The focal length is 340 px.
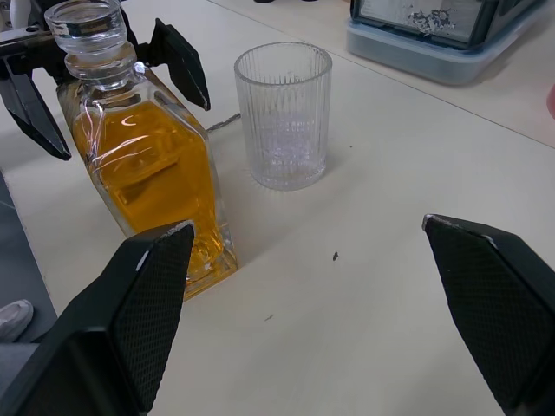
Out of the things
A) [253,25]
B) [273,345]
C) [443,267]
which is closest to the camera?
[443,267]

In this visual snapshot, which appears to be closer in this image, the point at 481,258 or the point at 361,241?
the point at 481,258

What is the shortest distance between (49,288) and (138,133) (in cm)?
14.0

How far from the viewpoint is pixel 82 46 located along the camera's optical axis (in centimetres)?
14.2

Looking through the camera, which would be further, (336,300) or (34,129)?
(336,300)

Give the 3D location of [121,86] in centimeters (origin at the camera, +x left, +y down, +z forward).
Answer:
(7.3, -5.5, 15.8)

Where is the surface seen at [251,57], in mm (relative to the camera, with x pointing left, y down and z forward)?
(19, -107, 250)

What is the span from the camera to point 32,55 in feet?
0.584

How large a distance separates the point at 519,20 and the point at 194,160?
438 mm

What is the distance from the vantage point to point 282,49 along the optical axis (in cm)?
26.0

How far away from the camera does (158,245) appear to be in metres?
0.076

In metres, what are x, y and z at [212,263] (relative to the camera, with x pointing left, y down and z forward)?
(0.040, 0.037, 0.212)

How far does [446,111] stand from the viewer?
0.344 m

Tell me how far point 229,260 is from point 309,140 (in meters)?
0.102

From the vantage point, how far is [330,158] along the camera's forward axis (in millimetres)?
305

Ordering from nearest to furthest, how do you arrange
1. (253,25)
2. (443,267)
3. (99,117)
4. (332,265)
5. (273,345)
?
(443,267), (99,117), (273,345), (332,265), (253,25)

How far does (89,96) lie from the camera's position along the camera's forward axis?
0.158 m

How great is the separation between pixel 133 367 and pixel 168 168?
10.9 centimetres

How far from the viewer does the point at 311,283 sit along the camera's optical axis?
0.219 meters

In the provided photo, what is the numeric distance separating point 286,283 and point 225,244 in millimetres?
46

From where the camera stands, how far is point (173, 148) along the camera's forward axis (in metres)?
0.156

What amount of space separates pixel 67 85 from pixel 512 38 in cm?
44.4

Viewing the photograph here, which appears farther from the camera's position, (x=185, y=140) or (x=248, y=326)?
(x=248, y=326)
